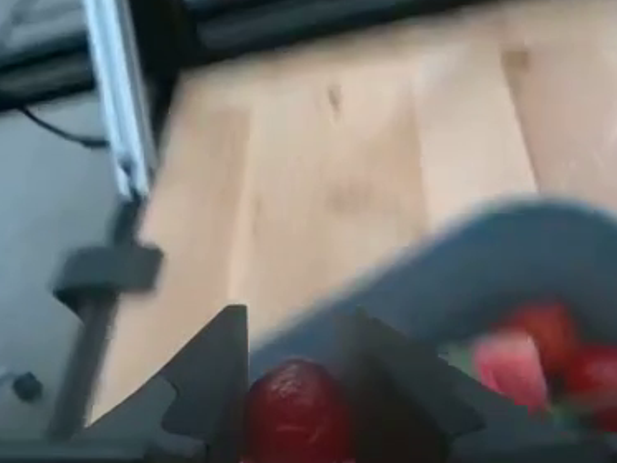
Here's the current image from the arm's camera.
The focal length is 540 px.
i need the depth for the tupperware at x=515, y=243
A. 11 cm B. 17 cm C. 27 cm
B. 17 cm
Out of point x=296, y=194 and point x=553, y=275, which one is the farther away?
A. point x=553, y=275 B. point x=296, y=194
B. point x=296, y=194
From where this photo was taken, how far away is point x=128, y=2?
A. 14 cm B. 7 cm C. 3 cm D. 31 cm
D. 31 cm
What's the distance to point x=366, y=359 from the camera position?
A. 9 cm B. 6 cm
A. 9 cm
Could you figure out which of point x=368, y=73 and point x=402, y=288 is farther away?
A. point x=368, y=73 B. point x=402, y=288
A. point x=368, y=73
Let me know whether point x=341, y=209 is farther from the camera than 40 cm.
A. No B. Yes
A. No
